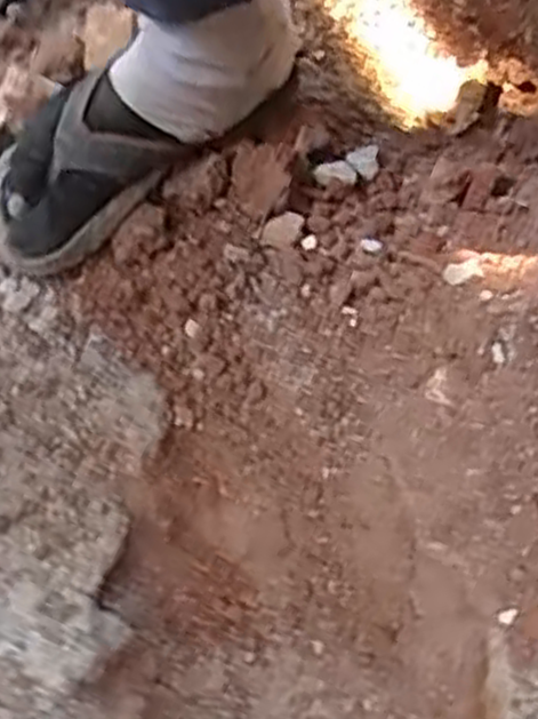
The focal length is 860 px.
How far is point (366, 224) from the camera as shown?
2.125 feet

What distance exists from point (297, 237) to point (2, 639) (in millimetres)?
341

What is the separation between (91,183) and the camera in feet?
2.06

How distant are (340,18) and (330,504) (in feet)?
1.36

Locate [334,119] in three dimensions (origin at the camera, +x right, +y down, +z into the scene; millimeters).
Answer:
(54, -187, 713)

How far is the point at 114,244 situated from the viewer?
0.65 m

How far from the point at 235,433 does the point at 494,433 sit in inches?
7.40

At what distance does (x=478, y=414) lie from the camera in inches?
21.28

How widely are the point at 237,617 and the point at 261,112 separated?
1.250 feet

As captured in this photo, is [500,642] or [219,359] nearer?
[500,642]

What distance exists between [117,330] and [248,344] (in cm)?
9.5

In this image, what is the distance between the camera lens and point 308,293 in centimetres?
62.0

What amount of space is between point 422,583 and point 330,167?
12.55 inches

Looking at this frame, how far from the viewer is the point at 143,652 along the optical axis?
587mm

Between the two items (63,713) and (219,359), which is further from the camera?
(219,359)

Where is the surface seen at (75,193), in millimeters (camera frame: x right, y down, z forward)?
(-132, -110, 627)

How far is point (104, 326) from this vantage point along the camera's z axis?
0.64 m

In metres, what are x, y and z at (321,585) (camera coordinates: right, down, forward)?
(0.040, 0.171, 0.627)

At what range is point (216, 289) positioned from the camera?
628 mm

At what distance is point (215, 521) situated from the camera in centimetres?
61.6
